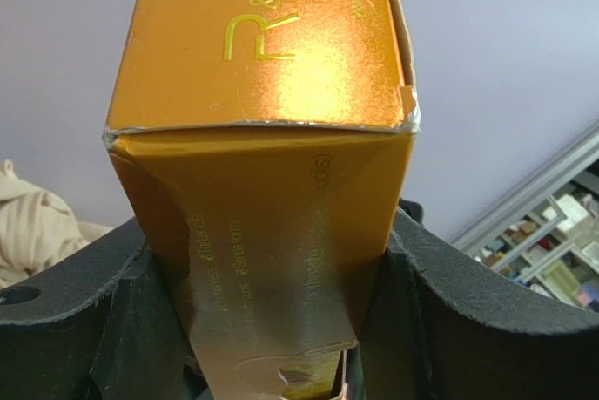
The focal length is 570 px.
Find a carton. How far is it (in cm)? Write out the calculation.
Location: (259, 131)
Edges: (107, 122), (398, 195)
Apparent span = sqrt((398 - 107)^2 + (195 - 122)^2) = 300 px
Real span ≈ 4.7 cm
Depth = focal length * real span / apparent span = 570 * 4.7 / 300 = 8.9 cm
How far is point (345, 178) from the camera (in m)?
0.09
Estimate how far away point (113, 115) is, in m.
0.09
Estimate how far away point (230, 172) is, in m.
0.09
